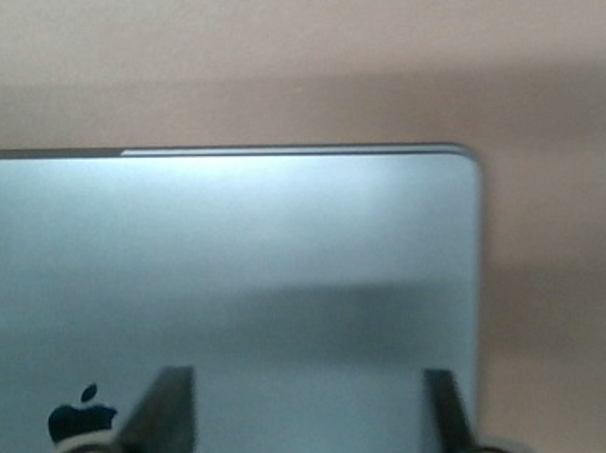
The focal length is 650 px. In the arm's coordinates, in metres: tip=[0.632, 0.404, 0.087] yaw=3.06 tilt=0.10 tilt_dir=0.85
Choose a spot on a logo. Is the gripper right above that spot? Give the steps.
Logo: pixel (83, 415)
Where the gripper would land: (334, 284)
Offset right in the image ≈ -0.102 m
Offset up in the image ≈ -0.056 m
Image right, in the arm's axes = (cos(yaw), sin(yaw)) = (cos(3.06), sin(3.06)) = (-0.997, 0.082)
Image up, in the arm's axes = (-sin(yaw), cos(yaw)) = (-0.082, -0.997)
Move = offset right · image right + offset up · image up = -0.102 · (-0.997, 0.082) + (-0.056) · (-0.082, -0.997) = (0.106, 0.047) m
Goal = tip + move = (0.632, 0.404) + (0.106, 0.047) = (0.738, 0.451) m
Distance to move = √(0.106² + 0.047²) = 0.116 m
Lined up (within 0.02 m)? 0.116 ≥ 0.02, so no
